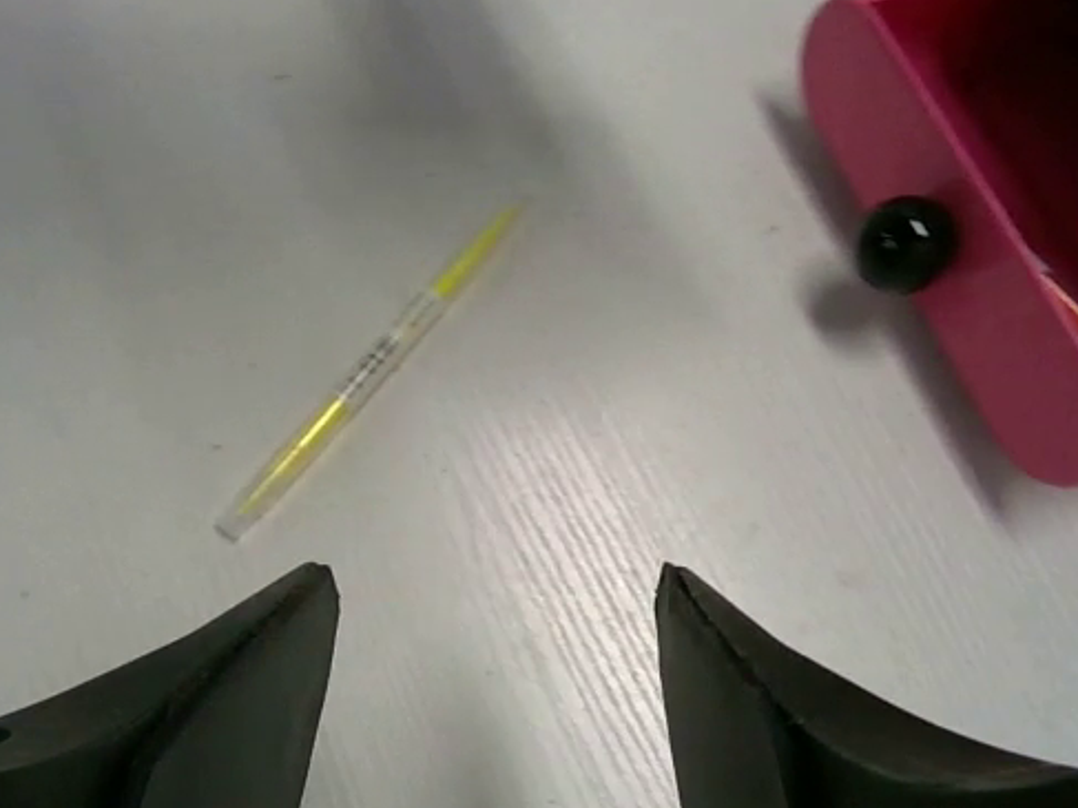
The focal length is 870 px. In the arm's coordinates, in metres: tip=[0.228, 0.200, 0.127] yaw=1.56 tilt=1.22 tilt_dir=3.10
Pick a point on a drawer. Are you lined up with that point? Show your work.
Drawer: at (997, 235)
Spot straight below the gripper: (482, 674)
Offset right in the image ≈ 0.148 m
Offset up in the image ≈ 0.122 m
Image right, in the arm's axes = (cos(yaw), sin(yaw)) = (cos(1.56), sin(1.56)) = (0.011, 1.000)
Image up, in the arm's axes = (-sin(yaw), cos(yaw)) = (-1.000, 0.011)
Move = offset right × image right + offset up × image up = 0.148 × (0.011, 1.000) + 0.122 × (-1.000, 0.011) = (-0.120, 0.149) m
Goal = tip + move = (0.228, 0.200) + (-0.120, 0.149) = (0.108, 0.349) m
Length of the move = √((-0.120)² + 0.149²) = 0.191 m
Lined up (within 0.02 m)? 0.191 ≥ 0.02, so no
